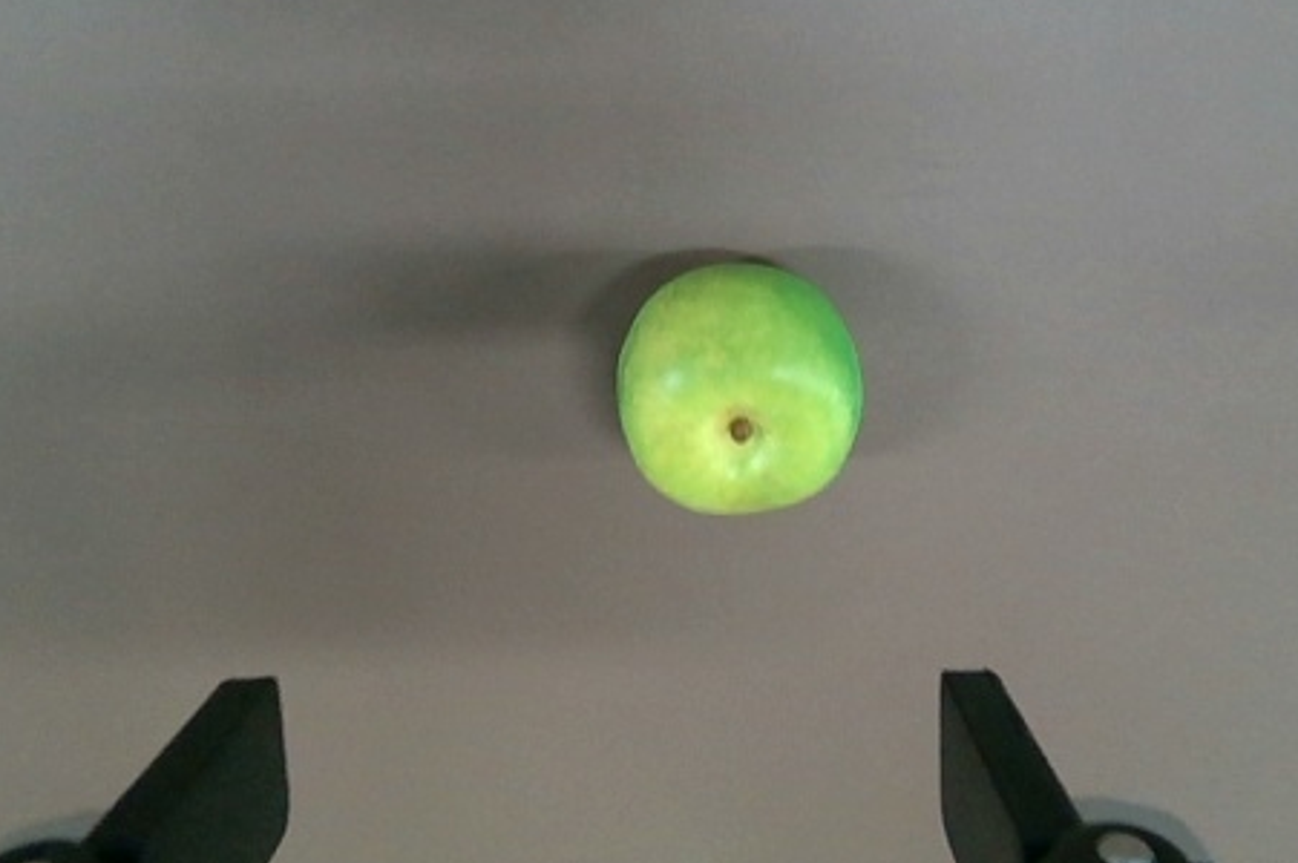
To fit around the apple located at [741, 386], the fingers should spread 0.080 m.
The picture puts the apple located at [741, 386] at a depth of 0.345 m.
